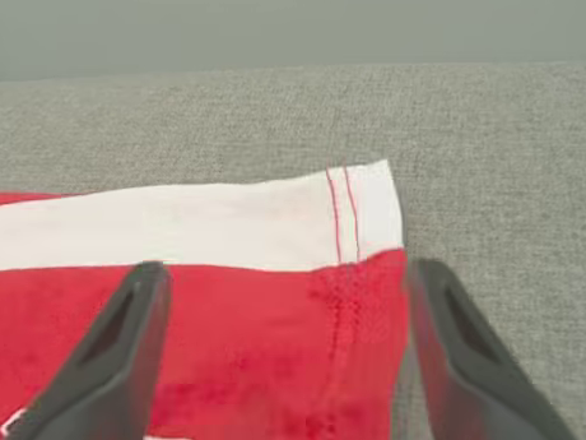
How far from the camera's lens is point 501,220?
0.542 feet

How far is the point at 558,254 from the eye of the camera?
15.7cm

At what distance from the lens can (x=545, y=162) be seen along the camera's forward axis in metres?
0.177

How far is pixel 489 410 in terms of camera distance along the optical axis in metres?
0.075

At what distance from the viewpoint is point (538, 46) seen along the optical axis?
488 mm
